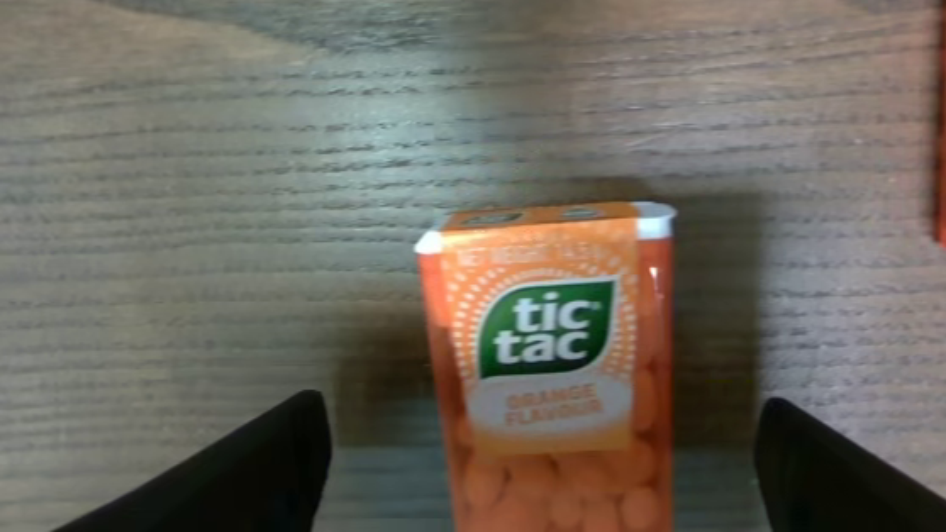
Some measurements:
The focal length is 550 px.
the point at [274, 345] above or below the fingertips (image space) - Above.
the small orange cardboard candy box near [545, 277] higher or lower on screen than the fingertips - Higher.
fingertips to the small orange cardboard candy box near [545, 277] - 0.033 m.
